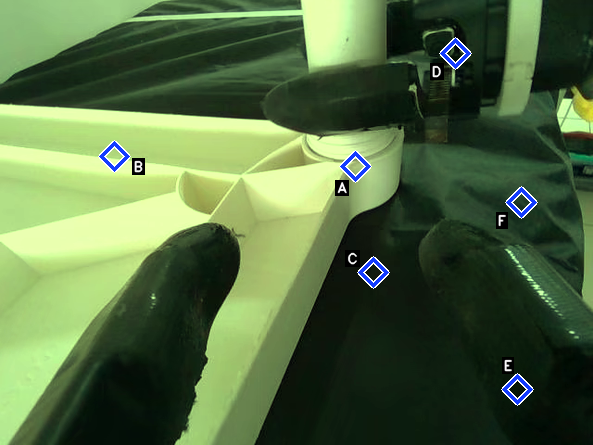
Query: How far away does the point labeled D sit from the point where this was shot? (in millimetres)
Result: 144
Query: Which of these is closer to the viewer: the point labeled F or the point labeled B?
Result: point labeled F
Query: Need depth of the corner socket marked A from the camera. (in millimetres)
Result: 188
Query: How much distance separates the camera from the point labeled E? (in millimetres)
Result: 66
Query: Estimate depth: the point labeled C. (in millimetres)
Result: 185
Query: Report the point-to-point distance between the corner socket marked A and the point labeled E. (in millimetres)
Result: 135
